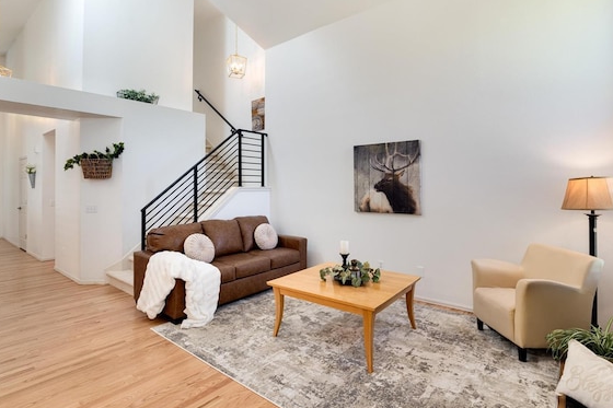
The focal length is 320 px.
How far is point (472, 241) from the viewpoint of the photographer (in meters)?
3.73

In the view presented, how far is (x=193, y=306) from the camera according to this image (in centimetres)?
318

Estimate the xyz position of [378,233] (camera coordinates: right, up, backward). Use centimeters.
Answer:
(97, -40, -439)

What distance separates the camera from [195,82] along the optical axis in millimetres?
7800

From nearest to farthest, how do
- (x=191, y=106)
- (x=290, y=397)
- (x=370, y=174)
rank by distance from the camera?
(x=290, y=397) < (x=370, y=174) < (x=191, y=106)

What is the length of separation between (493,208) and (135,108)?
513 cm

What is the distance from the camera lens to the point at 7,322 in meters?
3.20

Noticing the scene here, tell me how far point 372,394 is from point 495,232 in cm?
235

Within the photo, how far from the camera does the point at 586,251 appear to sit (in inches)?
125

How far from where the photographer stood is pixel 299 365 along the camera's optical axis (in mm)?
2503

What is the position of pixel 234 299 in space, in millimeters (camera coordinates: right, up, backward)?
(-859, -1127, -3761)

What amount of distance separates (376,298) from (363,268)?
49 cm

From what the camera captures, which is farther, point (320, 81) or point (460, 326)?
point (320, 81)

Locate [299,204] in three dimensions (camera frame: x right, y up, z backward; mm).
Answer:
(-127, 7, -5222)

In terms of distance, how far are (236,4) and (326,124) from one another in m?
2.21

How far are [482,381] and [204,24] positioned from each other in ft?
28.5

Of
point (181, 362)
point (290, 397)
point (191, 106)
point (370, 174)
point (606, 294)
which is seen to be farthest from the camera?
point (191, 106)

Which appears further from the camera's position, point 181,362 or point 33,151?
point 33,151

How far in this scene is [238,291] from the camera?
378cm

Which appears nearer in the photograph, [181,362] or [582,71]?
[181,362]

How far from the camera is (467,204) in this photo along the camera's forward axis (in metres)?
3.73

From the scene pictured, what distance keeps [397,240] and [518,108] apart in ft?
6.46

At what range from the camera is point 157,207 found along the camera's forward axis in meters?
4.80
